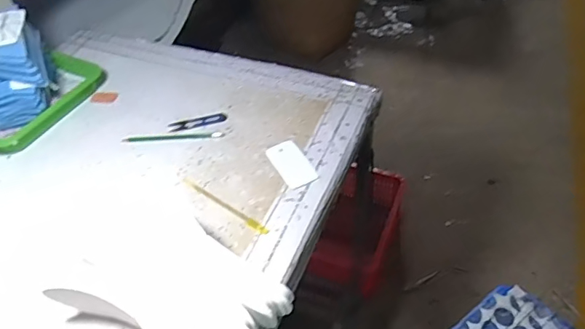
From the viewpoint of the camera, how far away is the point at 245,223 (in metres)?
0.72

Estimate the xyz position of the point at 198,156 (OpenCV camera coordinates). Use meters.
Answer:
(-0.164, -0.015, 0.832)

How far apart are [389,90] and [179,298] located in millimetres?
1992

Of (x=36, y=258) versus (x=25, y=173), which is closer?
(x=36, y=258)

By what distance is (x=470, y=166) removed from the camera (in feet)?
6.99

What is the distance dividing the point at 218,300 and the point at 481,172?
178.0cm

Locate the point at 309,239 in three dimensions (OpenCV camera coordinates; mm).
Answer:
(25, 110, 699)

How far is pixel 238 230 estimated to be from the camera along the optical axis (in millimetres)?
707

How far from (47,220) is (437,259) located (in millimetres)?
1246

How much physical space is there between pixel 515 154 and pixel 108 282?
1833mm

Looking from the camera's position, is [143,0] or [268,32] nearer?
[143,0]

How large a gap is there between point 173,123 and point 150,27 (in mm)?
874

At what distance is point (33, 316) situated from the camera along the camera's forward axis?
63.6 centimetres

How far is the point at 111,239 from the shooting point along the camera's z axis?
0.72 metres

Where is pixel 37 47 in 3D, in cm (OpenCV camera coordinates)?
(-47.5, -21.7, 88.9)

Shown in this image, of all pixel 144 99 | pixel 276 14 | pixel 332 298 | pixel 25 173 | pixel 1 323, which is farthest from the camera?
pixel 276 14

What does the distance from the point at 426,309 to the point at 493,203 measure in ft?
2.44

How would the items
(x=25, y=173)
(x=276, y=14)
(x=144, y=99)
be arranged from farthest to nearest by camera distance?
(x=276, y=14) → (x=144, y=99) → (x=25, y=173)

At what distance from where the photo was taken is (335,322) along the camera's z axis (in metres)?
1.47

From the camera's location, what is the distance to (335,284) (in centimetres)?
152.3

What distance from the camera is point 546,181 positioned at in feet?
6.34

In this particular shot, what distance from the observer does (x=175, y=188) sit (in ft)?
2.57

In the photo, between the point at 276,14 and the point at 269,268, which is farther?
the point at 276,14
